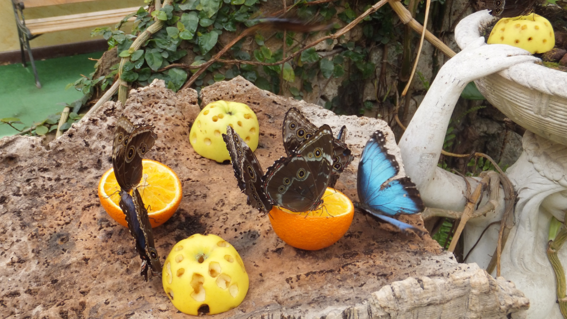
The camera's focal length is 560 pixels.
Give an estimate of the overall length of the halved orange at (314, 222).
75 mm.
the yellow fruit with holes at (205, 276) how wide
75 mm.
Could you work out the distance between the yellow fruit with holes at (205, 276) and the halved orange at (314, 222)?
108 mm.
